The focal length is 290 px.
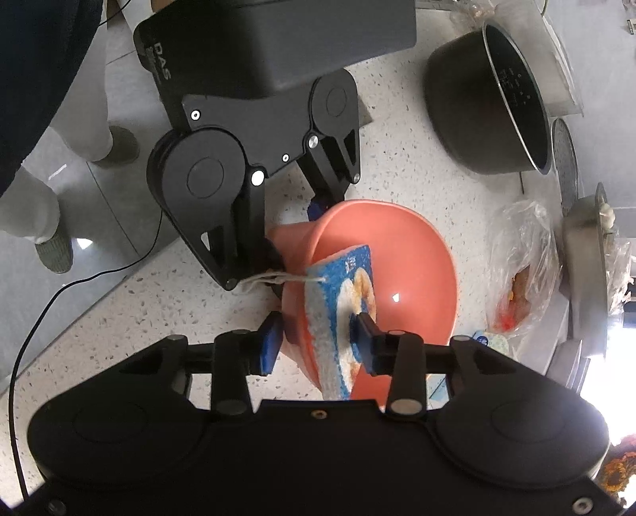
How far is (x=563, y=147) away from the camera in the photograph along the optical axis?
437 millimetres

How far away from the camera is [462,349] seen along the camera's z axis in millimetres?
78

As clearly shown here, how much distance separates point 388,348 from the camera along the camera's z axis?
93mm

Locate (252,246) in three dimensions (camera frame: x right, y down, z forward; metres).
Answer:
(-0.033, 0.001, 0.147)

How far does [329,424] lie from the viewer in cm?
5.1

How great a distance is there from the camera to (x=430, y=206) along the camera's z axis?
31.1 cm

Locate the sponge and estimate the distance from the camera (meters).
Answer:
(338, 314), 0.136 meters

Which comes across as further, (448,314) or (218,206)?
(448,314)

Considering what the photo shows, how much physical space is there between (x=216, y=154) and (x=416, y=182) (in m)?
0.240

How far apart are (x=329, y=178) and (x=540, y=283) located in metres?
0.417

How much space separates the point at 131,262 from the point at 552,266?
103.8 cm

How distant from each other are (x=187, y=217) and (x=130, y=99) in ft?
3.223

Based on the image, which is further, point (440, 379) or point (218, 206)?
point (440, 379)

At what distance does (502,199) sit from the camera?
1.353ft

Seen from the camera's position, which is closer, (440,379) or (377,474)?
(377,474)

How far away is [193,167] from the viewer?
10.4 centimetres

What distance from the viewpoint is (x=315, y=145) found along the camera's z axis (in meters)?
0.148

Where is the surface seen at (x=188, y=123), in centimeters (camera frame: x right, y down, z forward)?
(-4.8, -4.5, 9.5)

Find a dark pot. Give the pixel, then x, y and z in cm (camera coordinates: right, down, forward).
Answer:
[489,99], at (16.5, -14.1, 22.5)
